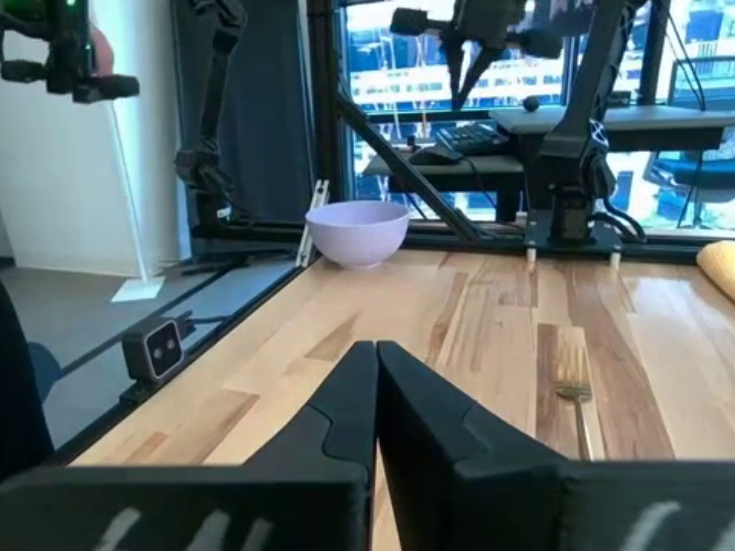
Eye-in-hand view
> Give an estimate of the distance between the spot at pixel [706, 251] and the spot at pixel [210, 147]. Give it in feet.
2.4 ft
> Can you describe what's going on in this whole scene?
A black gripper reaches over a wooden tabletop that holds a pale purple bowl and a fork. Other black robot arms stand around the table, and a small camera-like device is mounted at its left edge. Behind it are large bright windows and a desk with a keyboard and mouse.
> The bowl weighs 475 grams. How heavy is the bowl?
The bowl weighs 475 grams.
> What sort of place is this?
A robotics workspace indoors
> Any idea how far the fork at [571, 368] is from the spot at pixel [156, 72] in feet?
10.2 ft
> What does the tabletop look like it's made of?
It looks like it's made of wood.
